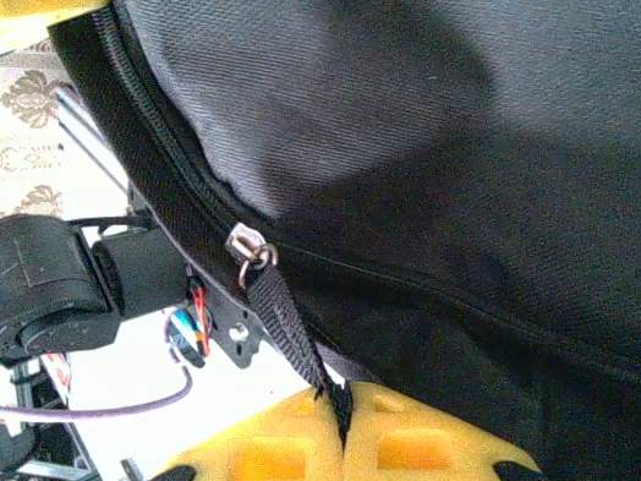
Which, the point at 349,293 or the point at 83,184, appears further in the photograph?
the point at 83,184

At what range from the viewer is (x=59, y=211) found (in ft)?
2.06

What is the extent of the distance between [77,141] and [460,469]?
573mm

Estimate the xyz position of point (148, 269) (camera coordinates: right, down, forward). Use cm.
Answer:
(-12.2, 2.1, 34.3)

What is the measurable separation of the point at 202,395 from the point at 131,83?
357 mm

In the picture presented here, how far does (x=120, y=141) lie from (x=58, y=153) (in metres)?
0.54

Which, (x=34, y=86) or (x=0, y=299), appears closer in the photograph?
(x=0, y=299)

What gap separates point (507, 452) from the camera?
6.5 centimetres

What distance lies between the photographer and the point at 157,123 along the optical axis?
0.13 m

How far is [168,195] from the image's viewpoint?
131 mm

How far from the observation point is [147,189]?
0.13 m

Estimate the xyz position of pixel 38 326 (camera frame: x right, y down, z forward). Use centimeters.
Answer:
(-16.2, 4.9, 27.9)

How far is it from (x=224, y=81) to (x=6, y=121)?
53.8 centimetres

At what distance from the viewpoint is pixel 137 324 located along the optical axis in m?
0.52

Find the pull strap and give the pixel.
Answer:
(290, 331)

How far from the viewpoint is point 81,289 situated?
0.29 metres

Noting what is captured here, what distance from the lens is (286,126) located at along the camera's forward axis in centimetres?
12.5

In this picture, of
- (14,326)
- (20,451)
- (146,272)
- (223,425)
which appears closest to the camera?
(14,326)
